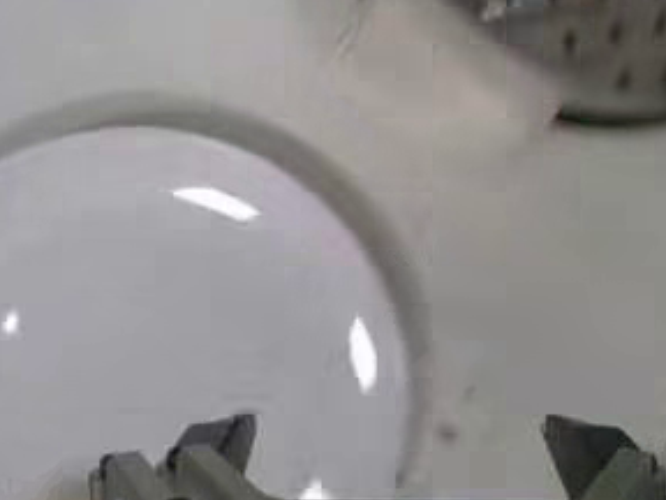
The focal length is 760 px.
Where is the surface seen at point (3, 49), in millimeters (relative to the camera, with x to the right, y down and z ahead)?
(-188, -114, 439)

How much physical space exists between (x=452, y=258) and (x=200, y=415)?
18.5 cm

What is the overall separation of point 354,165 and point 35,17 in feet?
0.67

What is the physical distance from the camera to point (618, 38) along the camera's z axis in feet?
1.17

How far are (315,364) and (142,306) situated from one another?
0.11 metres

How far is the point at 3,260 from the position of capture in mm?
432

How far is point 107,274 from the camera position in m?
0.45

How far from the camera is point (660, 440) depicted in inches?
20.39

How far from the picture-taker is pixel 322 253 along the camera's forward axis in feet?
1.46

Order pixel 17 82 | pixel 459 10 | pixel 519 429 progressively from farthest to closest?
pixel 519 429 → pixel 17 82 → pixel 459 10

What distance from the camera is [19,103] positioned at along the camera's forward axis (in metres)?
0.44

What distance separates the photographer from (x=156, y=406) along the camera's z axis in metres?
0.46

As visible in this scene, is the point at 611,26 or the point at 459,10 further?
the point at 611,26

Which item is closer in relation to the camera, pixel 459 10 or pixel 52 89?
pixel 459 10

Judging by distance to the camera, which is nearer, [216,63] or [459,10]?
[459,10]

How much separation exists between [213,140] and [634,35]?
9.03 inches

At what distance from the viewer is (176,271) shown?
17.75 inches

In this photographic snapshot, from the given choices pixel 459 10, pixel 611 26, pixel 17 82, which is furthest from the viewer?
pixel 17 82

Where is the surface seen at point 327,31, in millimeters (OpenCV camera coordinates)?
(-3, -135, 468)

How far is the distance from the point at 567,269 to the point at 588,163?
7.3 cm

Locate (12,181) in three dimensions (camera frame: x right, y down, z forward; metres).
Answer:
(-0.174, -0.037, 0.420)

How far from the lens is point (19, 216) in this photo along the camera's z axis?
428 millimetres

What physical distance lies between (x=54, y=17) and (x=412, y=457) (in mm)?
343
